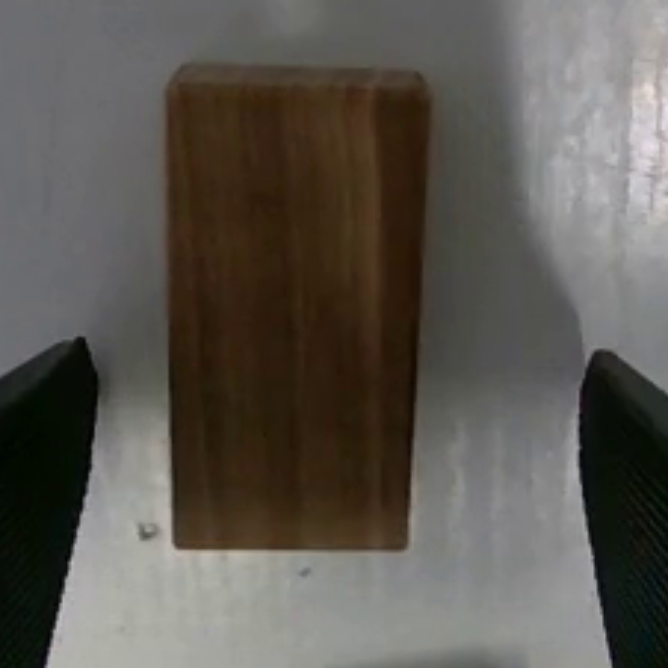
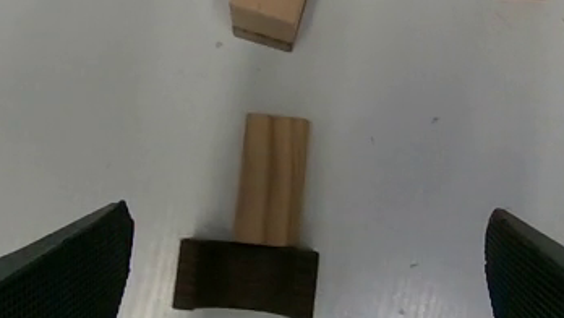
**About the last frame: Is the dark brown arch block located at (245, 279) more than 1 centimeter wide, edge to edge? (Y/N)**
Y

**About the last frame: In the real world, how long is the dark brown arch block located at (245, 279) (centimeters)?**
Looks like 5.9 centimeters.

